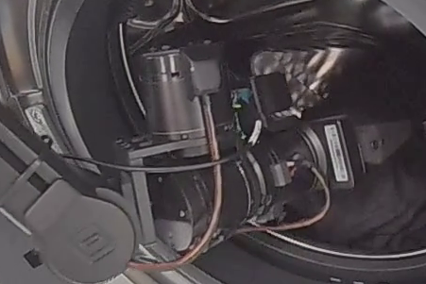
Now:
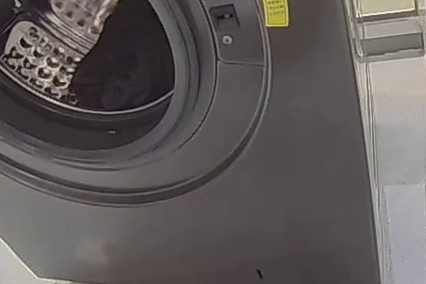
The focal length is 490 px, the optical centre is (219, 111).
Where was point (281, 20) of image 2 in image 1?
out of view
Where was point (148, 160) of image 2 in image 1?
out of view
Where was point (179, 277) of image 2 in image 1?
out of view
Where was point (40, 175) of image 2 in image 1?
out of view
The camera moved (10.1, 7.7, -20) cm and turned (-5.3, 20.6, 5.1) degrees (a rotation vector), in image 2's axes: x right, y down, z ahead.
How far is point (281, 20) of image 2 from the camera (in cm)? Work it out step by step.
Same point in image 1: out of view, so can't triangulate
Depth by eye ≈ 39.2 cm
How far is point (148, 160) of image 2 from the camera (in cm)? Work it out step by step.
Same point in image 1: out of view, so can't triangulate
Depth by eye ≈ 55.0 cm
